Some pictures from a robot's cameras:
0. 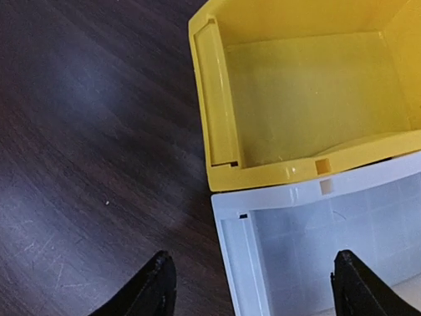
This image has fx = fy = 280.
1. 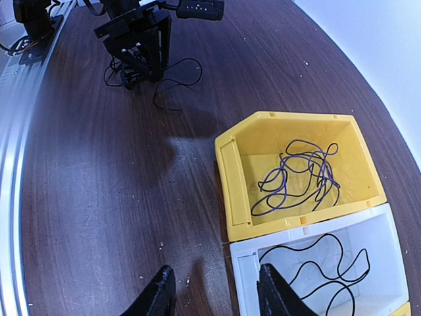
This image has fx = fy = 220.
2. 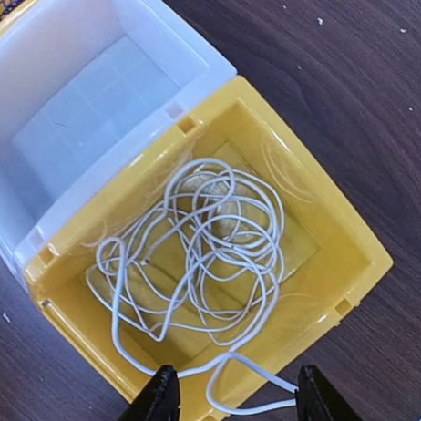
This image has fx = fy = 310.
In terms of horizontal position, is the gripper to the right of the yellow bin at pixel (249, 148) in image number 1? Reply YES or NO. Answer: NO
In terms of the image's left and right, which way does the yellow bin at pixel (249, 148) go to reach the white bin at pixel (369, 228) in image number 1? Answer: right
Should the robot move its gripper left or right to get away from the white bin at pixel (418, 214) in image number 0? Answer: left
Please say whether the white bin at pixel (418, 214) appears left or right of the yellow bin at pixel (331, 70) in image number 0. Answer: right
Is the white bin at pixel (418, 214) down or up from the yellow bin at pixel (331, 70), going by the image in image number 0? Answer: down
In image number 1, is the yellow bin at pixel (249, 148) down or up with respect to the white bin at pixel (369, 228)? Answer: up
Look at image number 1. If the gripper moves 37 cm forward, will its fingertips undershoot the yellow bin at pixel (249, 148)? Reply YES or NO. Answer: NO
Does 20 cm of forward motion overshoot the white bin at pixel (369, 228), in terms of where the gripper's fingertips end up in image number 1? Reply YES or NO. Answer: YES
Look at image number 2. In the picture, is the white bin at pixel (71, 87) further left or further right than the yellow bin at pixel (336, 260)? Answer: left
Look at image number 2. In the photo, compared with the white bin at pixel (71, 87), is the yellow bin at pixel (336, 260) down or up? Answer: down
